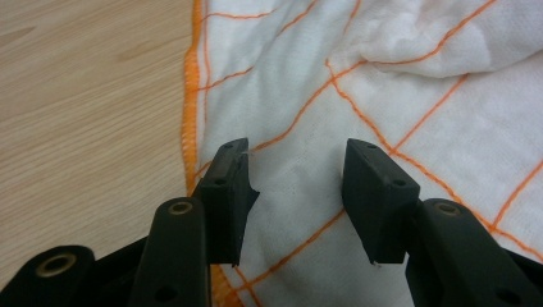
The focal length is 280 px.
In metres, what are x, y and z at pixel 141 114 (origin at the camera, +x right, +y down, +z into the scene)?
(-0.061, -0.018, 0.132)

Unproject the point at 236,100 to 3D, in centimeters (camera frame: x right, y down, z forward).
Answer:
(-1.6, -2.5, 13.2)

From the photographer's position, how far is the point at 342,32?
0.475 feet

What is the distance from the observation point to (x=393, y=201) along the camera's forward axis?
0.067m

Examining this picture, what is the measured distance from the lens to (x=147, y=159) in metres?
0.122

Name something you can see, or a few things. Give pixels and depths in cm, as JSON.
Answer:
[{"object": "cloth", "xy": [357, 128], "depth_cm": 12.2}]

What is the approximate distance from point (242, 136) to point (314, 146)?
33mm

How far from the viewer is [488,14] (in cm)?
11.4

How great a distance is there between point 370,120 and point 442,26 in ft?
0.176

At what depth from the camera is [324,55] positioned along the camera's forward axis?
5.51 inches

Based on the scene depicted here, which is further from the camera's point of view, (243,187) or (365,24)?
(365,24)

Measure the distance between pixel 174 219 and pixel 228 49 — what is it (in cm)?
10.8

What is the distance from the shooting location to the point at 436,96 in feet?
0.416

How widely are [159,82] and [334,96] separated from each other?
0.087m

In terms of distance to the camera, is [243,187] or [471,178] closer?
[243,187]

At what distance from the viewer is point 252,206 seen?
0.102 metres

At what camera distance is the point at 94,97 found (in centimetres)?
13.8

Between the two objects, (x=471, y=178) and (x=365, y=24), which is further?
(x=365, y=24)
